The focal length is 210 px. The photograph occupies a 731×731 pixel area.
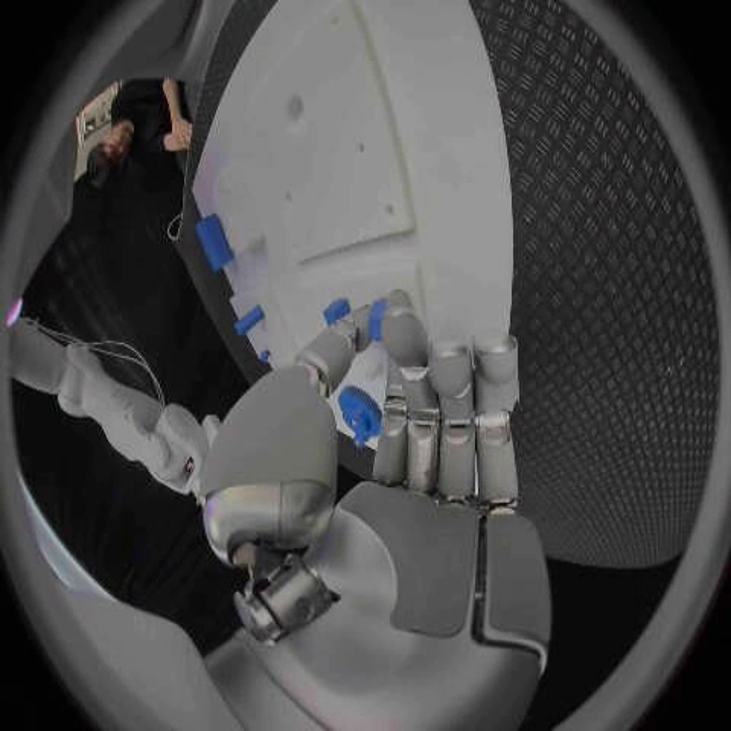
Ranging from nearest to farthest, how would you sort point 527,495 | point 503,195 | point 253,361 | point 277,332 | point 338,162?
point 503,195, point 338,162, point 527,495, point 277,332, point 253,361

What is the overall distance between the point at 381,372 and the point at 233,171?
20.9 cm

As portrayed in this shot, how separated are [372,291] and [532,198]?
103mm

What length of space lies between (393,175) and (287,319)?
0.594 feet

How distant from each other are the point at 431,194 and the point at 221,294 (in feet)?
1.480

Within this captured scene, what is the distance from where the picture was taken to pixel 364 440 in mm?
256

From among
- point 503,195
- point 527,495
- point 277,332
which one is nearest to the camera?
point 503,195

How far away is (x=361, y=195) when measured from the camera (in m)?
0.102

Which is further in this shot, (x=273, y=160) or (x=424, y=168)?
(x=273, y=160)

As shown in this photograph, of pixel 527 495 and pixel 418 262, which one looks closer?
pixel 418 262

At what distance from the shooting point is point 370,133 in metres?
0.079

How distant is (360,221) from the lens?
11.1 cm

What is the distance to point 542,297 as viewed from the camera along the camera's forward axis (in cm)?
8.6

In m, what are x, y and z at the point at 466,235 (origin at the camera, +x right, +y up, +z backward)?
(0.049, 0.052, -0.090)

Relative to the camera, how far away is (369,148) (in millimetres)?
84

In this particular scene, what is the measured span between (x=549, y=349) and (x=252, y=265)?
0.292 meters

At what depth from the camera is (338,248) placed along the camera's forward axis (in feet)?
0.458

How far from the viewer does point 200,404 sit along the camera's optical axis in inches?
23.35

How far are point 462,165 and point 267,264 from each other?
0.651ft

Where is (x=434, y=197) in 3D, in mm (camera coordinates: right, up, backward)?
(33, 68, -89)

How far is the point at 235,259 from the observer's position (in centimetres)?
23.9

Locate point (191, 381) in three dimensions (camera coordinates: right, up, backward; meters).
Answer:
(-0.609, -0.045, -0.558)

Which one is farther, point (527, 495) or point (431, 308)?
point (527, 495)
